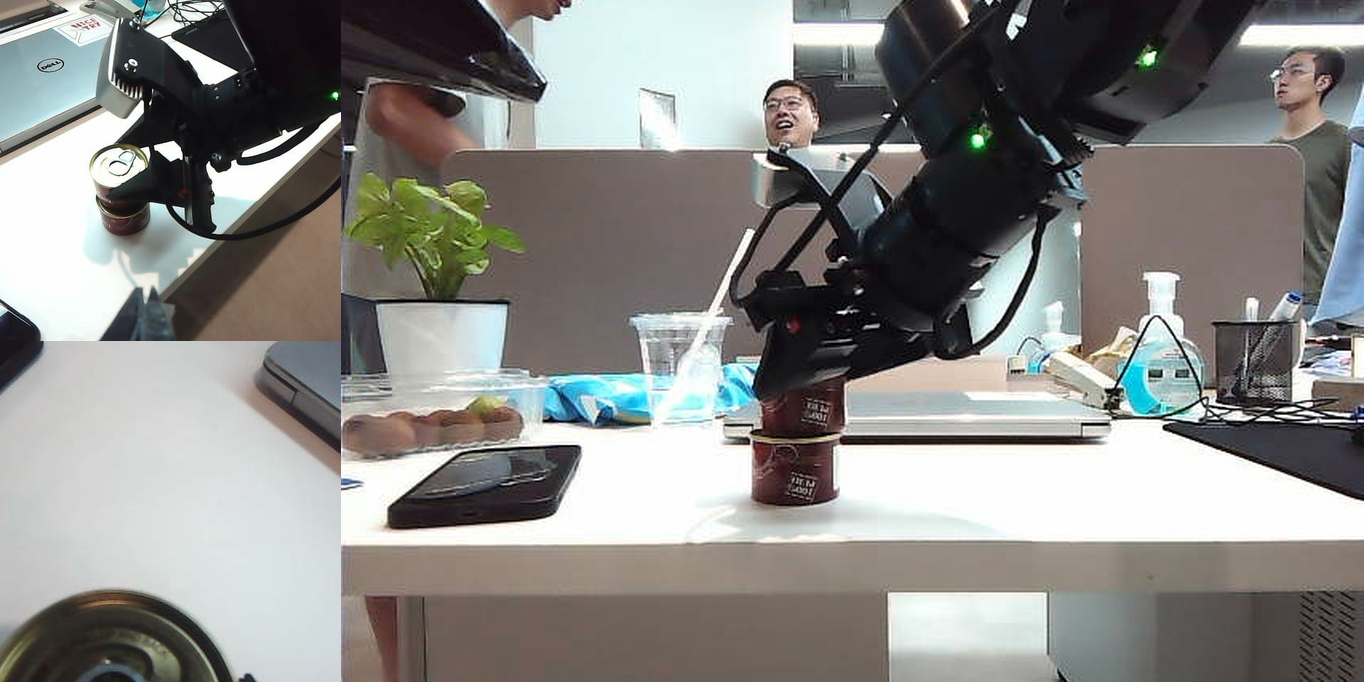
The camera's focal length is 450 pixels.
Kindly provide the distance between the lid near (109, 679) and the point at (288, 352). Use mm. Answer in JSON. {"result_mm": 194}
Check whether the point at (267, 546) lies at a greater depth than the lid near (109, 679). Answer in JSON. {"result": true}
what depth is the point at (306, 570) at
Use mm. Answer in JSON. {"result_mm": 194}
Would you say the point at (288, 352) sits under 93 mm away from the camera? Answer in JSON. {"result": false}
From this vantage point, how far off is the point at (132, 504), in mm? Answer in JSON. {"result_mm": 203}
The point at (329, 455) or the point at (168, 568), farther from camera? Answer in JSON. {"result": "point at (329, 455)"}
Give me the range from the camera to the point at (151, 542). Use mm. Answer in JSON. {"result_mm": 193}
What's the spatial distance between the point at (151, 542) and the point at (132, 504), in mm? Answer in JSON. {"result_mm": 21}
